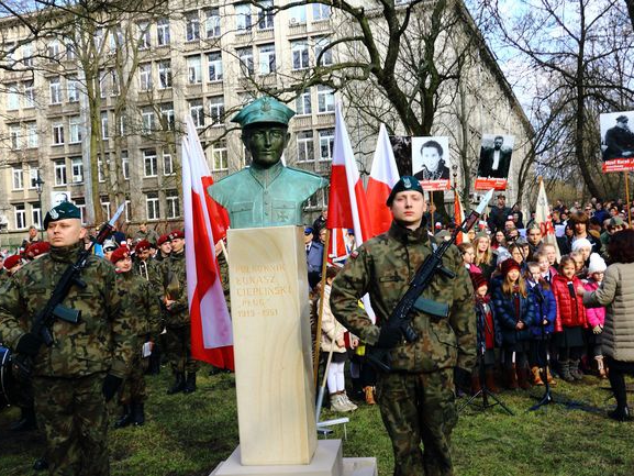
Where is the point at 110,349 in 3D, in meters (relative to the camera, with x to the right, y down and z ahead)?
(-1.53, 0.82, 4.57)

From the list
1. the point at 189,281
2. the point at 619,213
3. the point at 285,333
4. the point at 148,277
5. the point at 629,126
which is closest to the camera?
the point at 285,333

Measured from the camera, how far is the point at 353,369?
7.91 meters

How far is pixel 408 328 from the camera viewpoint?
382 centimetres

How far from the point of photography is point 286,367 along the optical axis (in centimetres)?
437

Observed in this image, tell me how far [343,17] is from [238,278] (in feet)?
81.3

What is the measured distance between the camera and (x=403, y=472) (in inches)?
157

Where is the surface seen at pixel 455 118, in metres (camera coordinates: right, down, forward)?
(7.06, -6.10, 31.23)

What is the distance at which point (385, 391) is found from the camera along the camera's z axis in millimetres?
3978

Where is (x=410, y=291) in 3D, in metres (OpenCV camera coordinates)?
(0.59, 0.34, 3.88)

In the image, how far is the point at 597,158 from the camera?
26423 millimetres

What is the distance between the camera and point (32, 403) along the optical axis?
7156 mm

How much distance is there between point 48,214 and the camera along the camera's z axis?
4.55m

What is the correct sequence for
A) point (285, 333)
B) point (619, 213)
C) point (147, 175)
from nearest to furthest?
point (285, 333)
point (619, 213)
point (147, 175)

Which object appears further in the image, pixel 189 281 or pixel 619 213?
pixel 619 213

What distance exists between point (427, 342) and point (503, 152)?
392 inches

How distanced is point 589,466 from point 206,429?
152 inches

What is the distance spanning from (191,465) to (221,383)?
3.30m

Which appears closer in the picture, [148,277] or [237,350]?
[237,350]

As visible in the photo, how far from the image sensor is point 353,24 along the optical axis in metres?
25.9

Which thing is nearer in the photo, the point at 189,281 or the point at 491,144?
the point at 189,281

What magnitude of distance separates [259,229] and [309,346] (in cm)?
95

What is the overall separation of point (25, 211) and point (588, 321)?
46.2 meters
